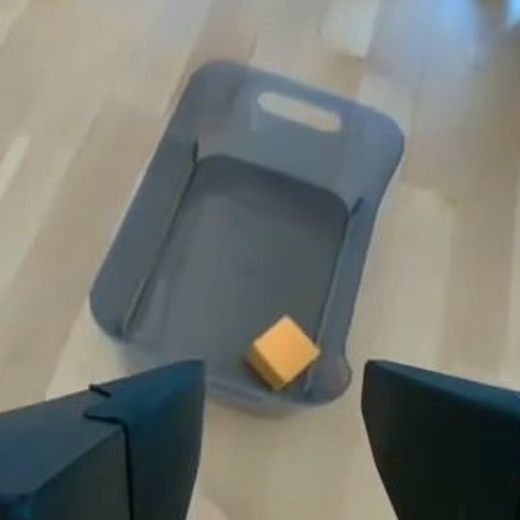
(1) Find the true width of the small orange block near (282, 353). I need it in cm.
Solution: It's about 4 cm across.
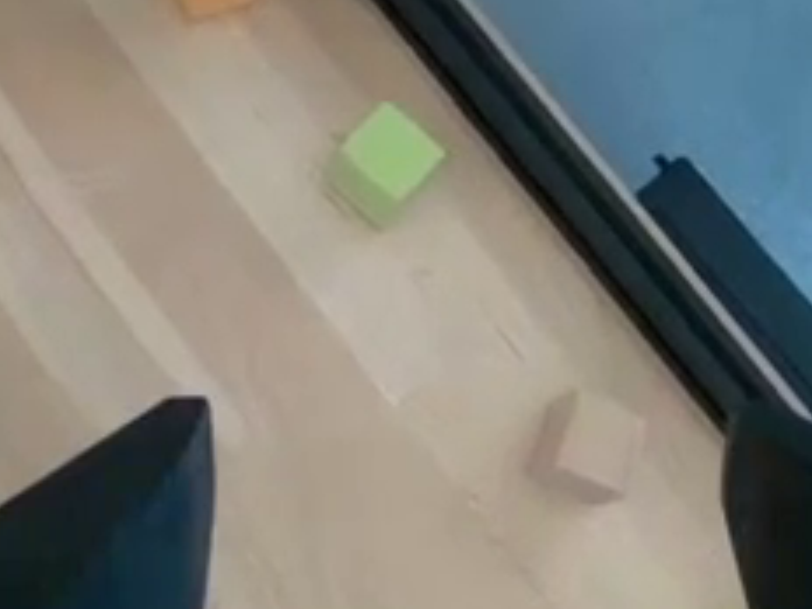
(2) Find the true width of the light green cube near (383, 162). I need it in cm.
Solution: It's about 4 cm across.
